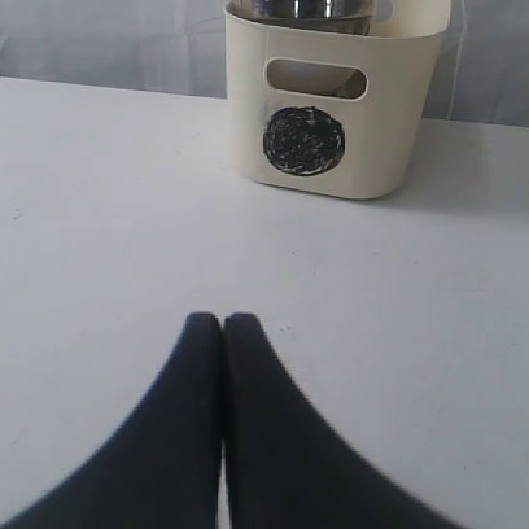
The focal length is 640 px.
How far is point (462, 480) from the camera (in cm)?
32.9
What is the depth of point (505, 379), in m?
0.40
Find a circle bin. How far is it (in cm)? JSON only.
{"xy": [309, 136], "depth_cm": 57.1}
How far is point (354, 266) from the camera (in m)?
0.50
